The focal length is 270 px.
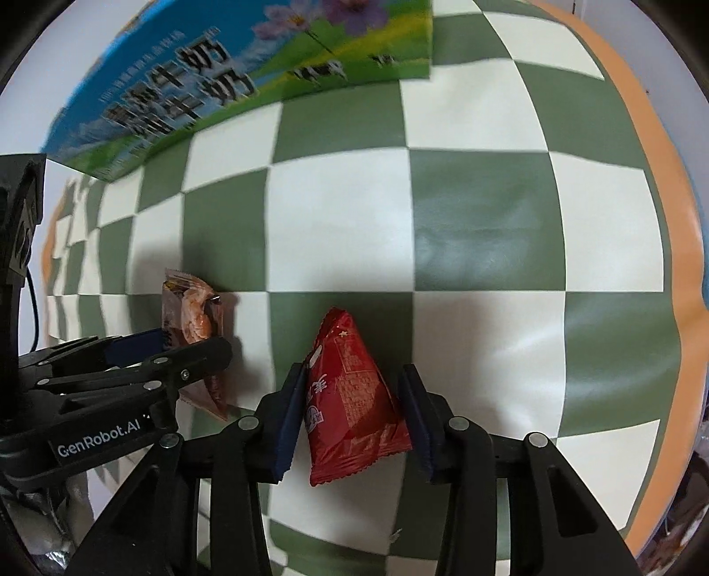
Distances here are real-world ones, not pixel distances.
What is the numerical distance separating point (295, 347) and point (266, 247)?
0.189 ft

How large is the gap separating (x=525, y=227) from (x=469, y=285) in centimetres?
4.0

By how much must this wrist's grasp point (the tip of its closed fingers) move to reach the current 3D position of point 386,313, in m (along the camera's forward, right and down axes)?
(0.000, 0.014, -0.029)

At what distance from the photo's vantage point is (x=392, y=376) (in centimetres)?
12.6

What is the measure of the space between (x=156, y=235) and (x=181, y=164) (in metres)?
0.062

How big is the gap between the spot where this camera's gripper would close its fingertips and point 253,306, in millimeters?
69

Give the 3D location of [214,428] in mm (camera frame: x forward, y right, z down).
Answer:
(164, -102, 95)

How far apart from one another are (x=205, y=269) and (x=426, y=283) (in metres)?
0.135

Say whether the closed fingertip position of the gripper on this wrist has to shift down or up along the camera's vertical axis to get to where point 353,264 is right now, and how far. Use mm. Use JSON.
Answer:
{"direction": "up", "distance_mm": 53}

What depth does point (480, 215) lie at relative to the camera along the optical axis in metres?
0.114

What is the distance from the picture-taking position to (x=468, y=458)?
5.6cm

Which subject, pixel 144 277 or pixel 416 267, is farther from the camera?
pixel 144 277

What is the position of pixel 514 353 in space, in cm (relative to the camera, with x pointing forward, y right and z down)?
(11.2, 7.5, 2.6)

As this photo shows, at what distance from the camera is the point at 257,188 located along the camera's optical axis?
0.149 m

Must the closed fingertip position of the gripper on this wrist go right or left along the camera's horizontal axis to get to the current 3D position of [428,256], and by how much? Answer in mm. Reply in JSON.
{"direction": "right", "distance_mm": 33}

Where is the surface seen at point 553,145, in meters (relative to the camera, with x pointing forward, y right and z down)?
(0.103, 0.109, -0.084)

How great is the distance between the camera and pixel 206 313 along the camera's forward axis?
146 mm

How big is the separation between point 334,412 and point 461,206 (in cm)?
10.6

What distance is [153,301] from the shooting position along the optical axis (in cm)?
17.5

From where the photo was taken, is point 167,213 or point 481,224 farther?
point 167,213

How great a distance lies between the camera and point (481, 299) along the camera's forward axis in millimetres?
116

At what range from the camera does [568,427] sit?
0.327ft

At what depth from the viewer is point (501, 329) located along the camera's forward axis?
0.372 feet

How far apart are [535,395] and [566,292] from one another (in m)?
0.053

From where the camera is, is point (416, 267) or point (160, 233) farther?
point (160, 233)
